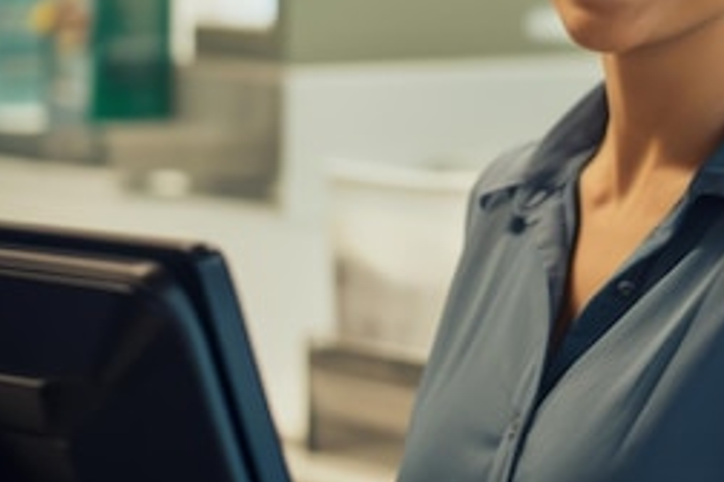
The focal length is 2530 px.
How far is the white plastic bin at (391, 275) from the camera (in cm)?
248.4
